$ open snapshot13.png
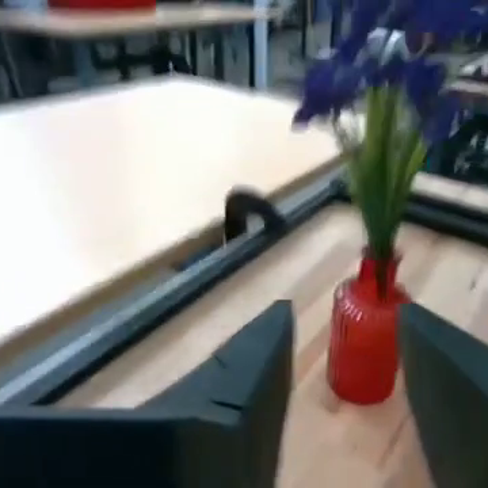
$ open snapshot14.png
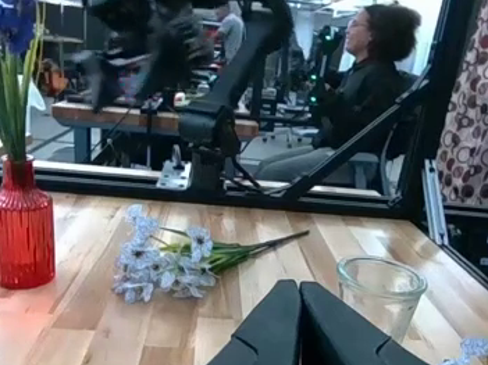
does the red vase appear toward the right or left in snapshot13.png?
right
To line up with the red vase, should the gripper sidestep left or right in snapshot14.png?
left
